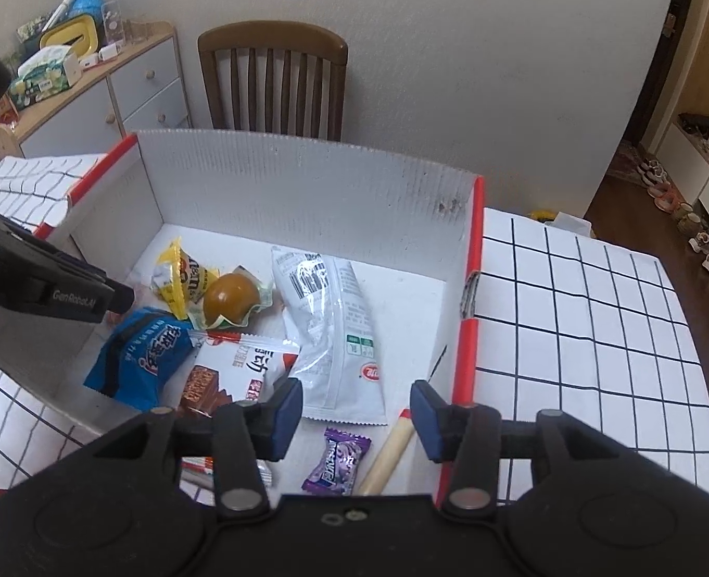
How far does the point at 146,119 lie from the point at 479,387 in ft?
3.275

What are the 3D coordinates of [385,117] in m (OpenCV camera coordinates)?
(0.084, -0.468, 0.988)

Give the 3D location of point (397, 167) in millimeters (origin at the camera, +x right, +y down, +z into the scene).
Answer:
(28, -80, 248)

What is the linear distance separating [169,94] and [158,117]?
0.085 metres

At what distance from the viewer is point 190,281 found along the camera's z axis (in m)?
0.271

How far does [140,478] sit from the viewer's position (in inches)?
2.21

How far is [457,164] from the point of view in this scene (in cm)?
105.9

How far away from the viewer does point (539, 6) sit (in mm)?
655

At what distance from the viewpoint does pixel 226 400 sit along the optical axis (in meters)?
0.211

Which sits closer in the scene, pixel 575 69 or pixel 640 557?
pixel 640 557

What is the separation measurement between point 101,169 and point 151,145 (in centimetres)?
5.0

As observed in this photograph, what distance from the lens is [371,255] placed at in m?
0.313

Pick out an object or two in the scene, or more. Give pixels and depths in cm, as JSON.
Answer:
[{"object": "sealed brown egg", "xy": [231, 295], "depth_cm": 26.0}, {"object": "wooden chair", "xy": [273, 83], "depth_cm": 92.9}, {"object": "white wafer packet", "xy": [242, 365], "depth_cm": 22.9}, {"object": "yellow packet", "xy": [177, 277], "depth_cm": 25.9}, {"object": "blue packet", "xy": [141, 359], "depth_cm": 22.0}, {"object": "white grid cloth", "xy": [600, 339], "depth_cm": 28.6}]

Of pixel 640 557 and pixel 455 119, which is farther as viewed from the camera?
pixel 455 119

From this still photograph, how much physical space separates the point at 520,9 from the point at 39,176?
1016 mm

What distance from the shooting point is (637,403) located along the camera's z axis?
0.810 ft

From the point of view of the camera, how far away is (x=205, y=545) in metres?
0.044

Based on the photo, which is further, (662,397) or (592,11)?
(592,11)
